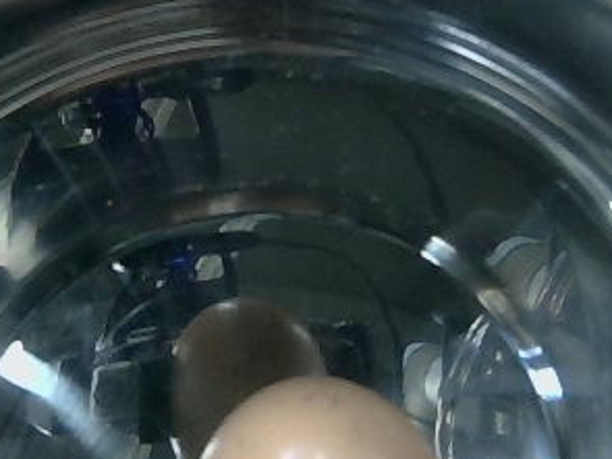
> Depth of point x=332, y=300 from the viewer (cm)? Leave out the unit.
18.6
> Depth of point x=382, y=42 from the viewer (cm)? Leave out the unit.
15.1
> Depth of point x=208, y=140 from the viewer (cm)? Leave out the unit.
16.9
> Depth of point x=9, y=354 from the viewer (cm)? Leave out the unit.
17.0
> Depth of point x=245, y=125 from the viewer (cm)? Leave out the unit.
16.9
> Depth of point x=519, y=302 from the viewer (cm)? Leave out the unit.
18.5
